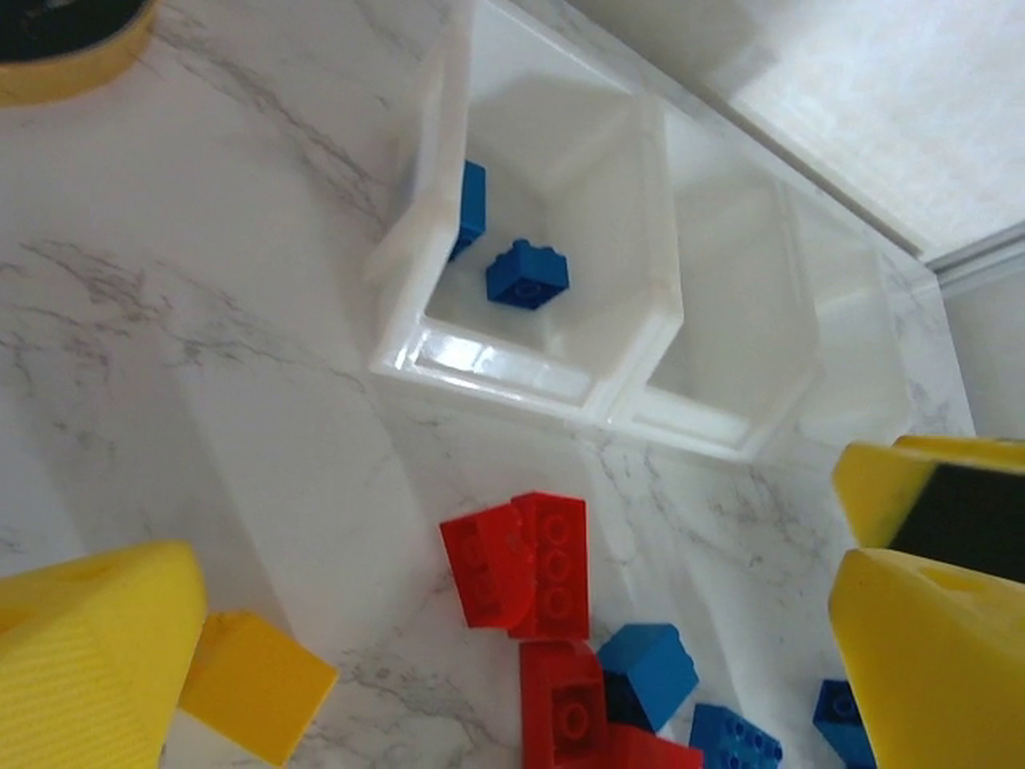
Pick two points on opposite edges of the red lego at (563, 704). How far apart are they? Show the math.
Actual span ≈ 3.7 cm
Edges: (521, 704), (604, 704)
Apparent span = 604 - 521 = 83 px
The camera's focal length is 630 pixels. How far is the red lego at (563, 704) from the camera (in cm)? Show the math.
Depth = focal length * actual span / apparent span = 630 * 3.7 / 83 = 28.1 cm
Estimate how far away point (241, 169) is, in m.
0.277
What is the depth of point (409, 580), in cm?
26.4
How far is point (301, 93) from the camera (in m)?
0.308
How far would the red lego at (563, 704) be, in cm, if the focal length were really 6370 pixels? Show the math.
Depth = focal length * actual span / apparent span = 6370 * 3.7 / 83 = 284.0 cm
